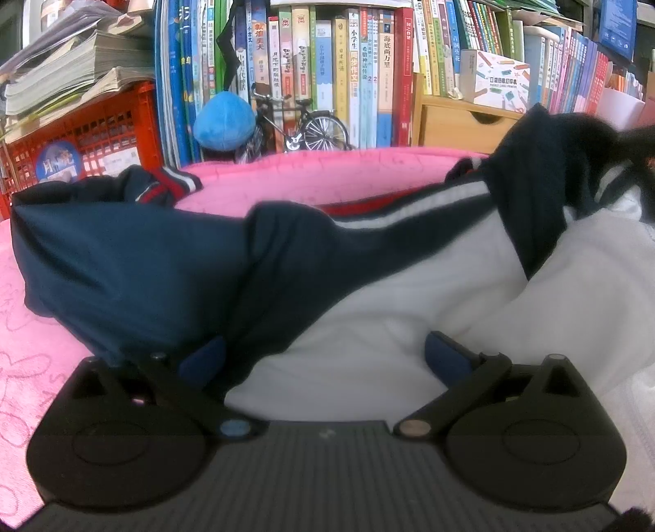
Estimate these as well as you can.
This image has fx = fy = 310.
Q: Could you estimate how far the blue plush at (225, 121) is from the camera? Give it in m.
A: 0.312 metres.
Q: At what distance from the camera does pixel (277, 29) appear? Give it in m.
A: 0.314 metres.
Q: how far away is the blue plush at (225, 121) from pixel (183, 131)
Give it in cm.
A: 8.1 centimetres.
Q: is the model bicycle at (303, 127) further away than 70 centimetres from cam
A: Nope.
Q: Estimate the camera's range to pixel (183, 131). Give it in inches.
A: 13.6 inches.
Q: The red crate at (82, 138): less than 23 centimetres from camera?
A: Nope.
